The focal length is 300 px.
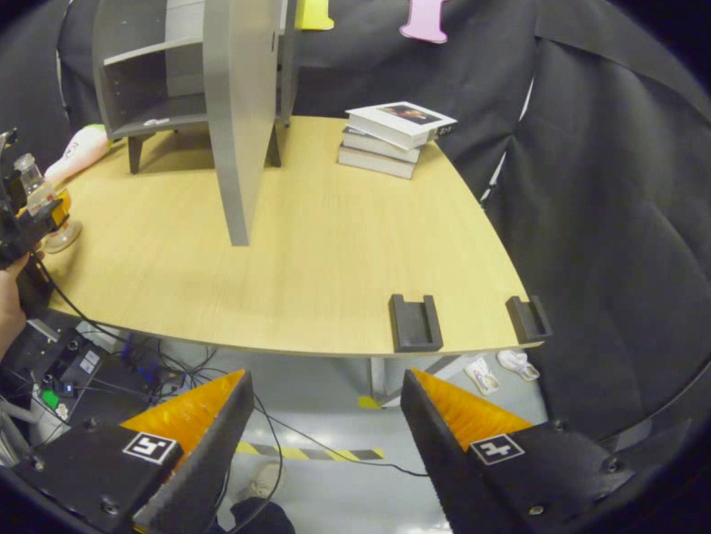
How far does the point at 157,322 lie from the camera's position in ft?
0.922

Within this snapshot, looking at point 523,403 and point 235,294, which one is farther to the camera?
point 523,403

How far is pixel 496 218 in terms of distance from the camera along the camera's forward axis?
42.74 inches

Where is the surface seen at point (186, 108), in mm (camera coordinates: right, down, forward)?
(-333, -370, 431)

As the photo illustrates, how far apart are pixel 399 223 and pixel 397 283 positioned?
13.1 centimetres

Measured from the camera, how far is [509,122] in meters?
0.827

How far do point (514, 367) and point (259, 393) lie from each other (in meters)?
1.021

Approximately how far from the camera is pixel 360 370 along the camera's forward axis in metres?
0.992

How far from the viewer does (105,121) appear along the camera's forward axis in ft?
1.030

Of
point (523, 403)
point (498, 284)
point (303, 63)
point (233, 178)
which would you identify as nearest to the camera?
point (233, 178)

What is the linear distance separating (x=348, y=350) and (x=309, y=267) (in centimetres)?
13.4

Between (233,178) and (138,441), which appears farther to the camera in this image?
(233,178)

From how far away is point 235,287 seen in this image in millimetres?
334

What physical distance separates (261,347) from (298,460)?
0.784m

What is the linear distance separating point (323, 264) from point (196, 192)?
279 millimetres

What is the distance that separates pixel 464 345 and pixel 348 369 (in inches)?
29.06

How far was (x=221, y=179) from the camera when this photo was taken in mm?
165

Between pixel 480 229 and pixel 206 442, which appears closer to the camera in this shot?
pixel 206 442

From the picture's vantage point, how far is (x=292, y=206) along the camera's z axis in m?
0.447

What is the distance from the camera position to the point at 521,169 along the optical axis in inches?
35.02

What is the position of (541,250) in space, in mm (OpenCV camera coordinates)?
(675, -65, 895)

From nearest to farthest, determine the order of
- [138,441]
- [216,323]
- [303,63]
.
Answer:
1. [138,441]
2. [216,323]
3. [303,63]

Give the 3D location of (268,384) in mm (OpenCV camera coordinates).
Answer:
(-293, 468, 902)
